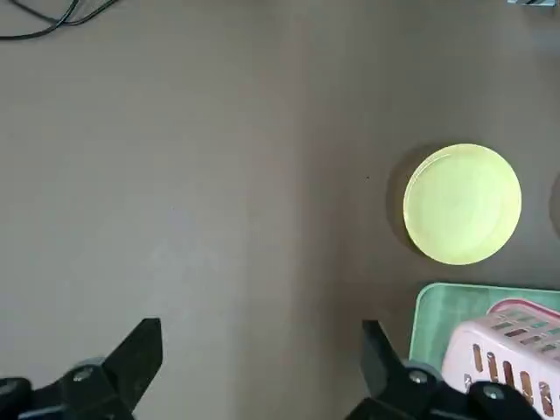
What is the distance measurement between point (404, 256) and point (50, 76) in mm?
599

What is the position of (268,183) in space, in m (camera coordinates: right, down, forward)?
(-0.020, -0.048, 0.518)

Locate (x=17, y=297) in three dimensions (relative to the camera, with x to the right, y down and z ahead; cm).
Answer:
(-41.0, 12.8, 52.3)

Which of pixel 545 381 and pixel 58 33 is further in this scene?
pixel 58 33

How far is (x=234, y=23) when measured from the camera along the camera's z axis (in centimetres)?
49.2

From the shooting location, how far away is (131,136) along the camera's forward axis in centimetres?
50.4

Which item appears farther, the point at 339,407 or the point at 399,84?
the point at 339,407

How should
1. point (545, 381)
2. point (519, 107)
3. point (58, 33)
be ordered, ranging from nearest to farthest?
1. point (545, 381)
2. point (58, 33)
3. point (519, 107)

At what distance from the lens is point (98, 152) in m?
0.505

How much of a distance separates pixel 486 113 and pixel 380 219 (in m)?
0.229

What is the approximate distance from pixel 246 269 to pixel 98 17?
1.403 ft

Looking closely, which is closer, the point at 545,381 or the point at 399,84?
the point at 545,381

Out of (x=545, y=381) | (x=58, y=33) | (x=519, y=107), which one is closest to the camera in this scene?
(x=545, y=381)

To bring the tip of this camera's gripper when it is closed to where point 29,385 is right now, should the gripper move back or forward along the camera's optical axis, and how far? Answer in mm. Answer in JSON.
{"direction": "back", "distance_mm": 57}

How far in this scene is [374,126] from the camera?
51.4 centimetres

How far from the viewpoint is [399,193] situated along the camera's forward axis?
1.728 feet

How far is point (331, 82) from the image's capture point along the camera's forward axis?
1.657 ft

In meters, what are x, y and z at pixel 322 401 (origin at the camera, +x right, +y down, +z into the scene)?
(0.068, 0.309, 0.558)

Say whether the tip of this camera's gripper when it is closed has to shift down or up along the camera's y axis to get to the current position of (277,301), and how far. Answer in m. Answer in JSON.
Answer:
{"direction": "down", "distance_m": 0.086}

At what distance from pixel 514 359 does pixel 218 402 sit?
445mm

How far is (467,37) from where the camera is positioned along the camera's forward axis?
1.654 feet

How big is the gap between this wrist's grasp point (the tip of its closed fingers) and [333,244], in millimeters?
386

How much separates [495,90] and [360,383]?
511 millimetres

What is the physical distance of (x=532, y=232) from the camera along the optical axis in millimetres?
541

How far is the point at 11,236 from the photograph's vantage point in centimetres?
51.3

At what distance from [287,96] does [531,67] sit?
0.375 meters

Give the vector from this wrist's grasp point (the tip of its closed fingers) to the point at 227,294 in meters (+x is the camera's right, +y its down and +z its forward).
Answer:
(-0.077, 0.075, 0.378)
